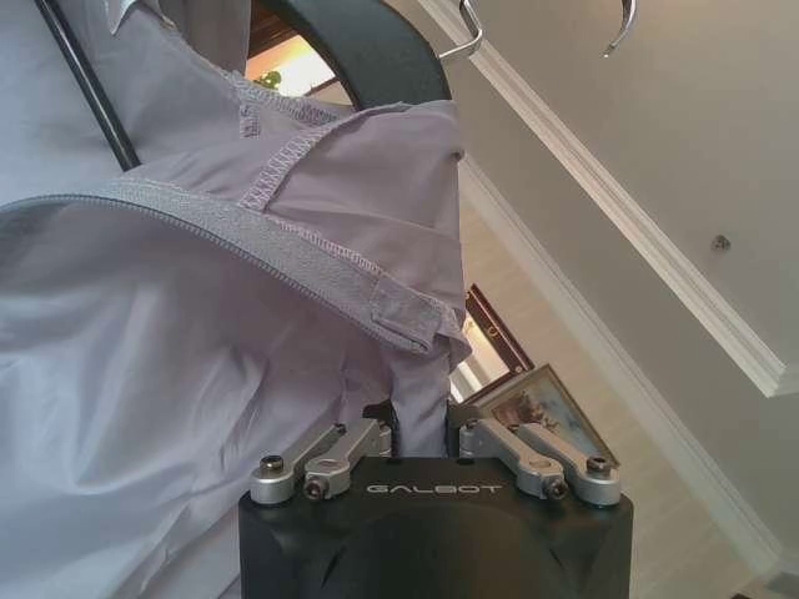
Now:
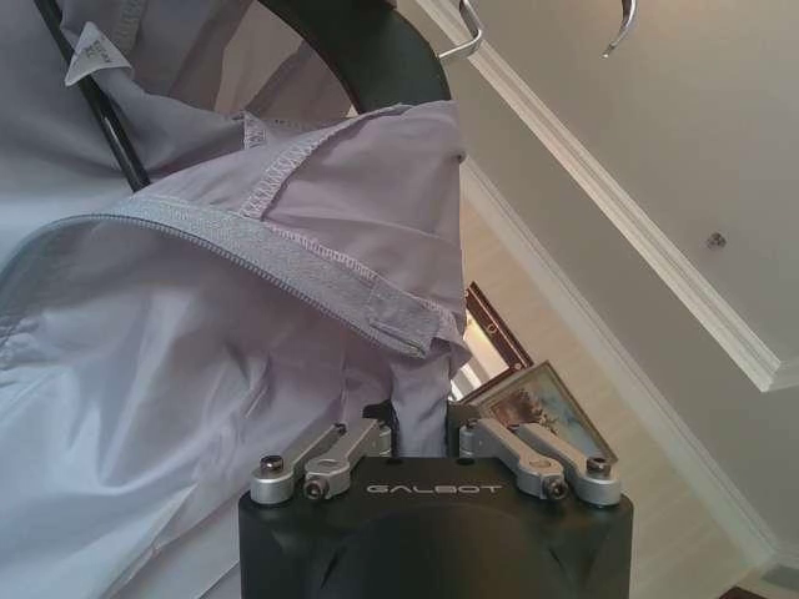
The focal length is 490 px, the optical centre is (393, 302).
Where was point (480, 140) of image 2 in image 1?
[480, 141]
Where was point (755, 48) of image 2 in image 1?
[761, 44]
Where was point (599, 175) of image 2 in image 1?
[601, 176]
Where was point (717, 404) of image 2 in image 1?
[720, 409]
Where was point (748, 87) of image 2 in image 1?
[753, 85]
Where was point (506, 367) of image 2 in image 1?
[506, 370]
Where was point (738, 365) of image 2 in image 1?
[741, 368]
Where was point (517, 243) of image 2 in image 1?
[517, 245]
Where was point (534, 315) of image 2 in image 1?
[535, 317]
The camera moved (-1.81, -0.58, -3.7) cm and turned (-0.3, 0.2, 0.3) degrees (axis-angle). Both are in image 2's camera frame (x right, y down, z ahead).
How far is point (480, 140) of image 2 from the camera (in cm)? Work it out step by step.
Match in image 1: (480, 141)
Lens distortion: small
Corrected for the turn = (480, 141) rotated by (0.3, -0.2, -0.3) degrees = (478, 138)
Shift in x = 478 - 480 = -2 px, too small to triangulate
Depth by eye ≈ 377.2 cm
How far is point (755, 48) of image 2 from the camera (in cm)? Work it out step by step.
Match in image 1: (761, 44)
Lens distortion: small
Corrected for the turn = (761, 44) rotated by (0.3, -0.2, -0.3) degrees = (758, 39)
Shift in y = 39 - 48 = -9 px, too small to triangulate
Depth by eye ≈ 171.7 cm
